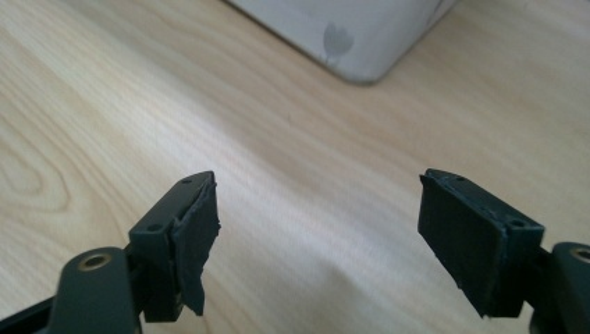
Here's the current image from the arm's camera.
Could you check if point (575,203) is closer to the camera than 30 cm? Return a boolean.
True
